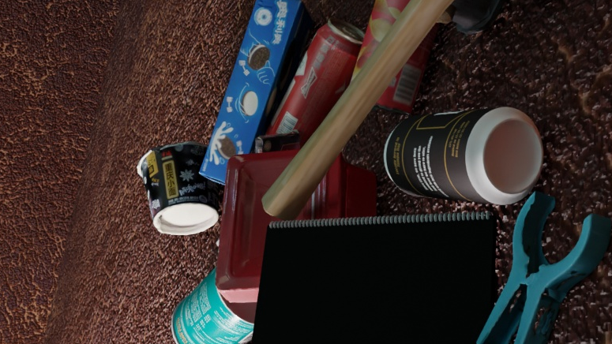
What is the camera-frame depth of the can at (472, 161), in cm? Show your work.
Edges: (383, 155), (543, 155)
True span parallel to the image plane ≈ 12.7 cm
Span in pixels = 543 - 383 = 160 px
Focal length ≈ 720 px
Distance from the camera = focal length × true span / span in pixels = 720 × 12.7 / 160 = 57.1 cm
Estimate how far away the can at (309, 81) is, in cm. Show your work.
Edges: (347, 22), (292, 132)
True span parallel to the image plane ≈ 14.7 cm
Span in pixels = √((347 - 292)² + (132 - 22)²) = 123 px
Distance from the camera = focal length × true span / span in pixels = 720 × 14.7 / 123 = 86.0 cm
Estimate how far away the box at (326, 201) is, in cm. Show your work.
Edges: (221, 214), (375, 214)
True span parallel to the image plane ≈ 16.0 cm
Span in pixels = 375 - 221 = 154 px
Distance from the camera = focal length × true span / span in pixels = 720 × 16.0 / 154 = 74.8 cm
